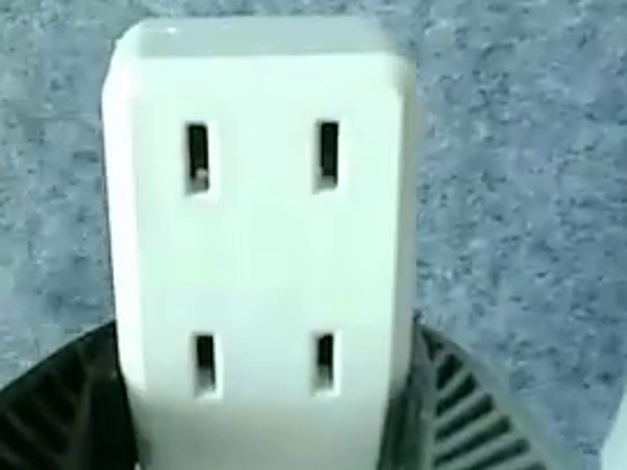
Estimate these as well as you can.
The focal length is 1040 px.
(1) Report the depth value at the outlet socket at (x=260, y=239).
Solution: ~11.4 cm
(2) Report the point-to-point distance between the outlet socket at (x=260, y=239) and the surface at (x=105, y=387).
Solution: ~2.5 cm
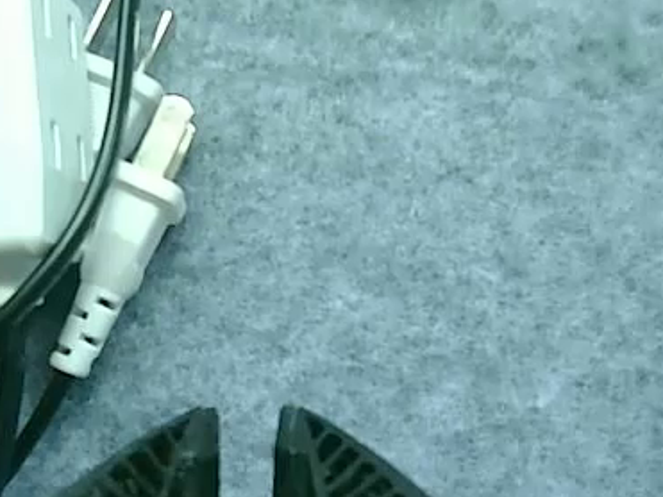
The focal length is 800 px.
(3) Report the depth value at the cream plug at (x=129, y=224).
Solution: ~14.8 cm
(4) Report the point-to-point distance between the surface at (x=224, y=304) and the cream plug at (x=129, y=224).
Solution: ~2.5 cm
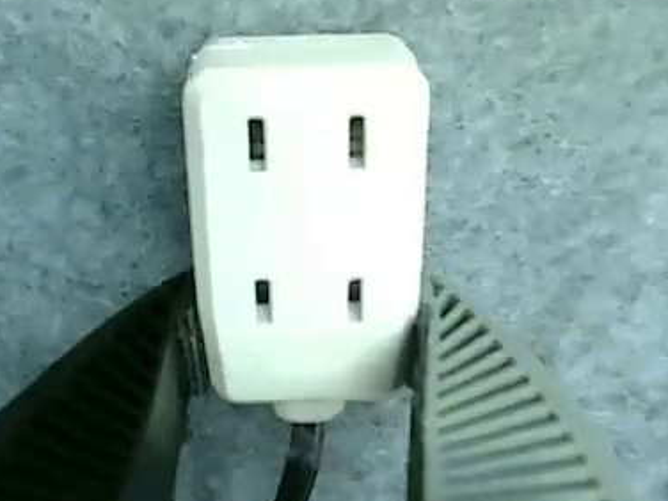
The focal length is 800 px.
(5) Report the depth value at the white outlet block at (x=308, y=205).
Solution: ~11.1 cm
(6) Report the point-to-point distance between the white outlet block at (x=308, y=205) and the surface at (x=2, y=18).
Solution: ~5.9 cm
